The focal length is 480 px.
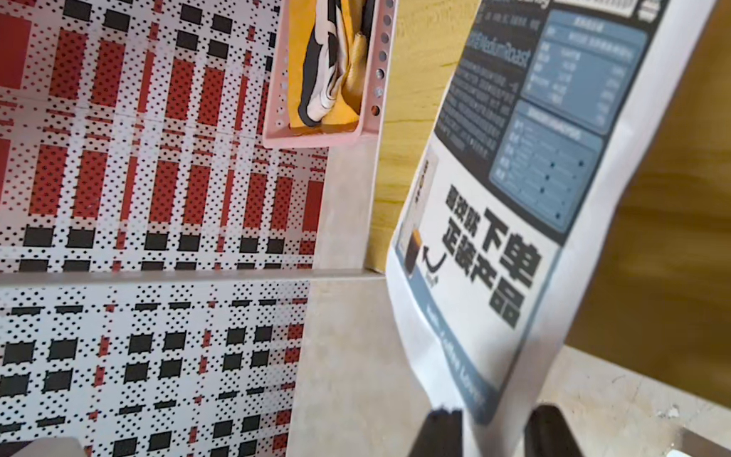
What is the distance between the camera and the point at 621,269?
0.10 m

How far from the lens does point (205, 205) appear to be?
2.199 ft

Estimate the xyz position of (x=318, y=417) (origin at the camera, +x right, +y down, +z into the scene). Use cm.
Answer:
(-4.5, 20.2, 61.7)

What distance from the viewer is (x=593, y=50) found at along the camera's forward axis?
0.09 metres

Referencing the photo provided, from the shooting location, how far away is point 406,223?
6.24 inches

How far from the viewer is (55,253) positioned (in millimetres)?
612

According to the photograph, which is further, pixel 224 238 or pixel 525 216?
pixel 224 238

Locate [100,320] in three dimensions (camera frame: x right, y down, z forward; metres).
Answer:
(-0.281, 0.089, 0.639)

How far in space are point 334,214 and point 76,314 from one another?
28.5 centimetres

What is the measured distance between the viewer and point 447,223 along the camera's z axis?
13.5cm

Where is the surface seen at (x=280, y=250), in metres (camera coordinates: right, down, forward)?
(-0.107, 0.025, 0.720)

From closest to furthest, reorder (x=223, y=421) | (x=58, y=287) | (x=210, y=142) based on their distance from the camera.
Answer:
1. (x=58, y=287)
2. (x=210, y=142)
3. (x=223, y=421)

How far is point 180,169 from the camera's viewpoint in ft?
2.14

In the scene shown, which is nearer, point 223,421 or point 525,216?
point 525,216

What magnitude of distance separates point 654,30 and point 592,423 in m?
0.27

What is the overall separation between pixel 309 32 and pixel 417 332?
462mm

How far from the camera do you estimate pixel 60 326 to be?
2.043 feet

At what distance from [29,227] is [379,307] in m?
0.37

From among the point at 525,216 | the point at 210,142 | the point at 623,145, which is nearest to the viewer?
the point at 623,145

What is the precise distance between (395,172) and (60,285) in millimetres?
535

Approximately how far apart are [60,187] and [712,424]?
636 millimetres

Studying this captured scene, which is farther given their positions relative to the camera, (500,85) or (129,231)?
(129,231)

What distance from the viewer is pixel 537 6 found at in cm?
11.1
